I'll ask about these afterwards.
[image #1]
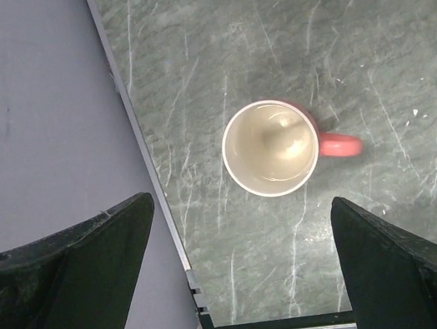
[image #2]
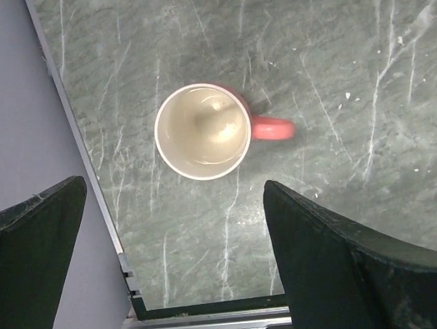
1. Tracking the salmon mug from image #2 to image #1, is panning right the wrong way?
No.
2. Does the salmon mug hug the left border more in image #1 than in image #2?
No.
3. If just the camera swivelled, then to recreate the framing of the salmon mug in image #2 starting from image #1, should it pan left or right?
Right.
